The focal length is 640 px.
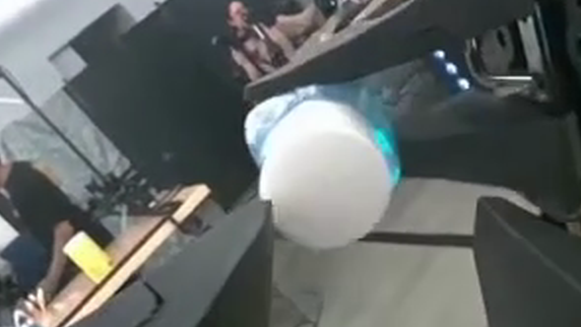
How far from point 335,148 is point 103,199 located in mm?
3703

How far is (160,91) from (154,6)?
0.52m

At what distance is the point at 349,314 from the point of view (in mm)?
2846

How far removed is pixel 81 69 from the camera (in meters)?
3.69

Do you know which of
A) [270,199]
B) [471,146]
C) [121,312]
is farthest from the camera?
[471,146]

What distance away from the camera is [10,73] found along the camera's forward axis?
3627 mm

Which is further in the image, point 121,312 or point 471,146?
point 471,146

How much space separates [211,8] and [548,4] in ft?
12.69

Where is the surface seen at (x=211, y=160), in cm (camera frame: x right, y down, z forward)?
(-45.9, -2.4, 380.5)

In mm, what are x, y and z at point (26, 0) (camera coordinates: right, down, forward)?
(-1512, -936, 3666)

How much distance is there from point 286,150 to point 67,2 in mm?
3944

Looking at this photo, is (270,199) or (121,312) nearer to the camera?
(121,312)

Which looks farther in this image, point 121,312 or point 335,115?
point 335,115

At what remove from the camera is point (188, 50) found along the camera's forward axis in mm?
3826

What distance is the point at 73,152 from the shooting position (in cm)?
366.1

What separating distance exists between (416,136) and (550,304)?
0.288 ft

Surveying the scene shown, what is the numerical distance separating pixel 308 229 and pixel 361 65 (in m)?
0.06

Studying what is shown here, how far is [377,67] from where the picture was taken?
153mm

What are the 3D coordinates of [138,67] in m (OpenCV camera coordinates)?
(-0.884, -0.565, 3.756)

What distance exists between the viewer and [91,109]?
3681 millimetres

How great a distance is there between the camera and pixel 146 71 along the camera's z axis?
3765 millimetres

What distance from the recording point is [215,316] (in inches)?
2.77

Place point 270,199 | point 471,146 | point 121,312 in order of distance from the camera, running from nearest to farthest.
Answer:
point 121,312 → point 270,199 → point 471,146
